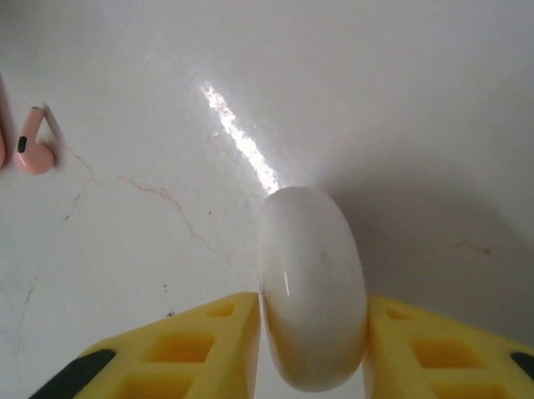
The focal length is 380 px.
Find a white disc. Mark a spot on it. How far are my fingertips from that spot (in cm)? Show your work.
Where the fingertips would meet: pixel (310, 310), depth: about 9.4 cm
White disc: pixel (312, 285), depth: about 7.5 cm
Forward = object depth - fingertip depth = 7.5 - 9.4 = -1.9 cm
Right of the fingertips: about 0.0 cm
Down from the fingertips: about -1.2 cm
Total distance = sqrt(forward^2 + right^2 + down^2) = sqrt((-1.9)^2 + 0.0^2 + (-1.2)^2) = 2.2 cm
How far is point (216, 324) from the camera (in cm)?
7.3
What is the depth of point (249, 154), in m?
0.127
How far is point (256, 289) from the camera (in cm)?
13.3
